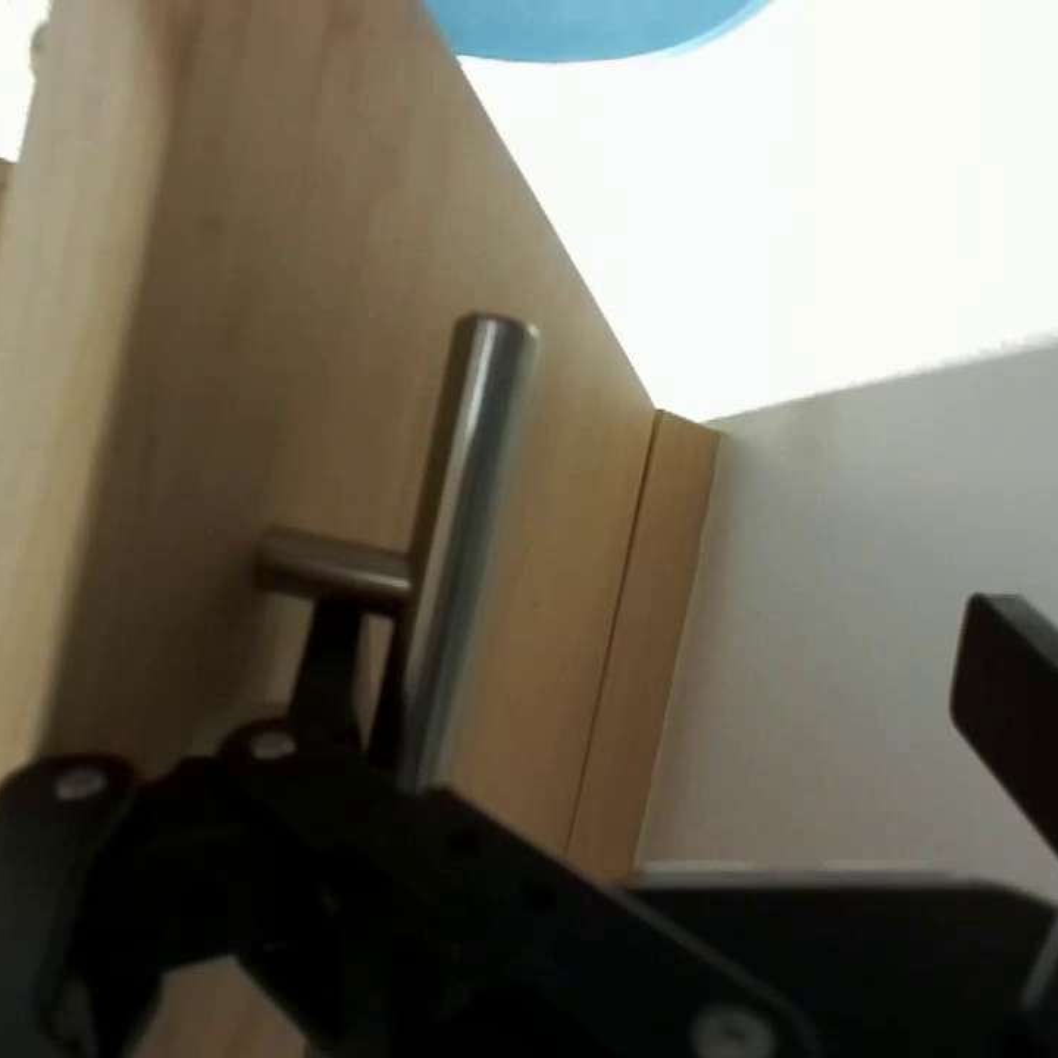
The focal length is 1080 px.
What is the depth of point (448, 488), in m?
0.146
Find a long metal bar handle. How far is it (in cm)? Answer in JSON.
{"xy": [492, 343], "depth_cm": 14.6}
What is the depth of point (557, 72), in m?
0.673
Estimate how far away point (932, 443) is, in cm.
46.9
